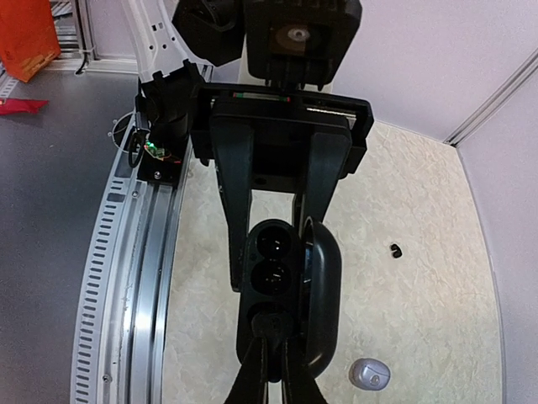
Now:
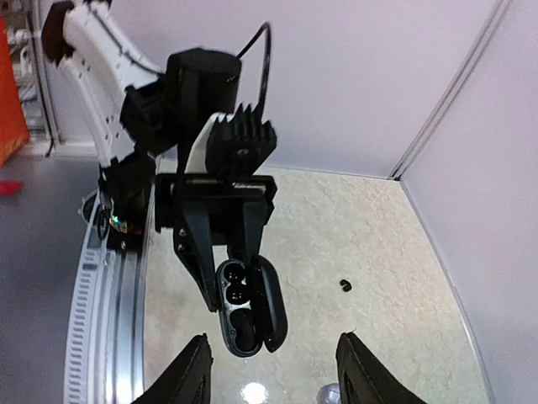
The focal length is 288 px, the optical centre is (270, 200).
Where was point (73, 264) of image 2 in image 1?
[97, 194]
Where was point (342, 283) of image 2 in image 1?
[393, 247]
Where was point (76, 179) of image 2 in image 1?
[109, 98]
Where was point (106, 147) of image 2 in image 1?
[149, 59]
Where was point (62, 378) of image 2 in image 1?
[73, 325]
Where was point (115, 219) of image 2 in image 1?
[151, 144]
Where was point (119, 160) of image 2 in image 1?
[164, 75]
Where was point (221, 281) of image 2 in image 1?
moved
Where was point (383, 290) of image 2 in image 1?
[431, 263]
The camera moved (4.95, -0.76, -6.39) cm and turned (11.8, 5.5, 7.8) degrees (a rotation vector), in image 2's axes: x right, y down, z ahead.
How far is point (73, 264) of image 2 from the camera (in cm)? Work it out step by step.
In image 1: (97, 194)
Lens distortion: too large to triangulate
Depth by eye ≈ 42.3 cm
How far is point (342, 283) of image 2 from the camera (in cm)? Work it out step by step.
In image 1: (393, 247)
Lens distortion: too large to triangulate
Depth by eye ≈ 55.2 cm
